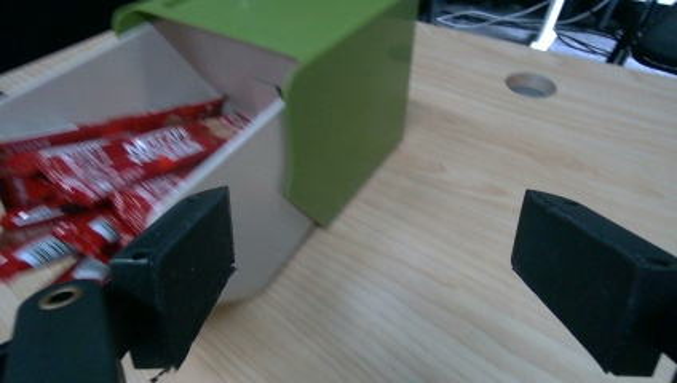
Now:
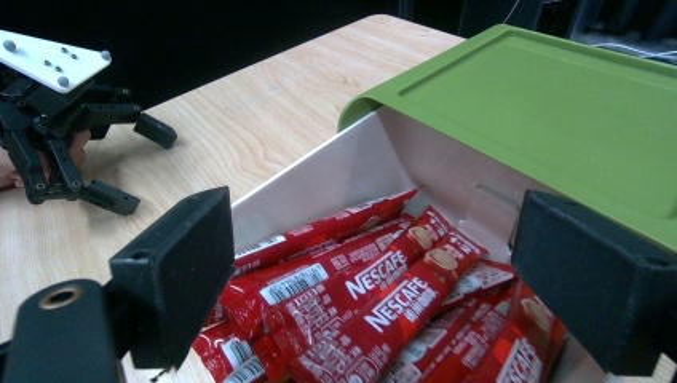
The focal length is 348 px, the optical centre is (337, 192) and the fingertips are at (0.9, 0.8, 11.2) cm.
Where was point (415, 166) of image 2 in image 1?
[213, 77]
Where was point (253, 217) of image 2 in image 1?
[43, 112]
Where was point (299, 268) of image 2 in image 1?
[86, 143]
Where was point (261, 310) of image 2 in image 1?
[36, 162]
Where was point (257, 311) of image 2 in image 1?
[33, 162]
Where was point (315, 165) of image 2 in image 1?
[98, 67]
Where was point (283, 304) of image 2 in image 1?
[57, 155]
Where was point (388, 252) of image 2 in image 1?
[172, 129]
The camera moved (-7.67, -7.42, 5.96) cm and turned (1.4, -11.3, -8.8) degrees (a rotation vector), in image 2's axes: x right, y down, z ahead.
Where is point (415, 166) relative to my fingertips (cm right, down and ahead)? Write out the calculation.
Match in image 1: (213, 77)
Lens distortion: small
Without the rotation = (213, 77) rotated by (-1.4, 11.3, 8.8) degrees = (304, 80)
Shift in x = 304 - 415 = -111 px
Pixels from centre = 304 - 337 = -33 px
Depth = (focal length · move right - pixels from centre · move ahead) / shift = (348 · (-7.67) - (-33) · 5.96) / (-111) = (-2669.16 - (-196.68)) / (-111) = -2472.48 / (-111) = 22.3 cm
Right of the camera = (x - centre x) · depth / focal length = (415 - 337) · 22.3 / 348 = 5.0 cm
Down from the camera = (y - centre y) · depth / focal length = (166 - 192) · 22.3 / 348 = -1.7 cm
From the fingertips = (right, down, depth) - fingertips = (5.0, -1.7, 22.3) - (0.9, 0.8, 11.2) = (4.1, -2.5, 11.1) cm
Would the fingertips close on that exact spot? no
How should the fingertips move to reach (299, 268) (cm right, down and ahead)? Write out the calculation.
Match in image 1: (86, 143)
Lens distortion: small
Without the rotation = (86, 143) rotated by (-1.4, 11.3, 8.8) degrees = (187, 128)
Shift in y = 128 - 268 = -140 px
Pixels from centre = 128 - 192 = -64 px
Depth = (focal length · move down - pixels from centre · move ahead) / shift = (348 · (-7.42) - (-64) · 5.96) / (-140) = (-2582.16 - (-381.44)) / (-140) = -2200.72 / (-140) = 15.7 cm
Right of the camera = (x - centre x) · depth / focal length = (299 - 337) · 15.7 / 348 = -1.7 cm
Down from the camera = (y - centre y) · depth / focal length = (268 - 192) · 15.7 / 348 = 3.4 cm
From the fingertips = (right, down, depth) - fingertips = (-1.7, 3.4, 15.7) - (0.9, 0.8, 11.2) = (-2.6, 2.6, 4.5) cm
Would the fingertips close on that exact spot? no
